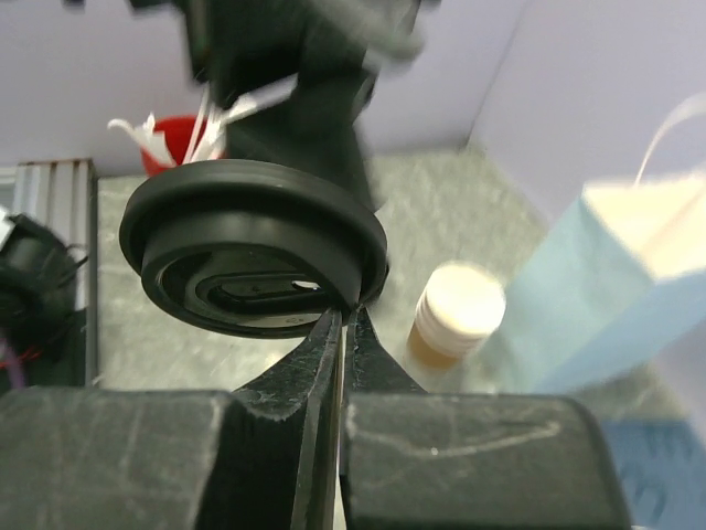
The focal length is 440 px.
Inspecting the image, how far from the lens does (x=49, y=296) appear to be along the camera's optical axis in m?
0.423

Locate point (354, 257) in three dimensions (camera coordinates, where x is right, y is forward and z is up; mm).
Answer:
(-2, 139, 2)

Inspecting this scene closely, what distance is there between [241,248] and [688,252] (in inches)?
21.26

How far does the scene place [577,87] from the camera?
26.92 inches

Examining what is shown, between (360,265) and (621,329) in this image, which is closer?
(360,265)

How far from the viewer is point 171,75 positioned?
61.8 centimetres

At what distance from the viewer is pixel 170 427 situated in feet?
0.105

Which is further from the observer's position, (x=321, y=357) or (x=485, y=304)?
(x=485, y=304)

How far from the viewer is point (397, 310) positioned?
23.95 inches

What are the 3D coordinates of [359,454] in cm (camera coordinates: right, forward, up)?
(0.0, 3.1, -1.4)

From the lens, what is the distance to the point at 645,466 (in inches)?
20.54

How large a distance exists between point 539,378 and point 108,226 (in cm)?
59.9

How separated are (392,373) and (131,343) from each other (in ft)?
1.660

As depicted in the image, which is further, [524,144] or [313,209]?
[524,144]

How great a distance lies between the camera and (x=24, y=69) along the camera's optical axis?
54.7 centimetres

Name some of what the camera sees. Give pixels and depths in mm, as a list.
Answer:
- lid (254, 243): 121 mm

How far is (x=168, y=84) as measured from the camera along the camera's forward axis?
626 mm

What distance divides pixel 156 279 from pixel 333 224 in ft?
0.197
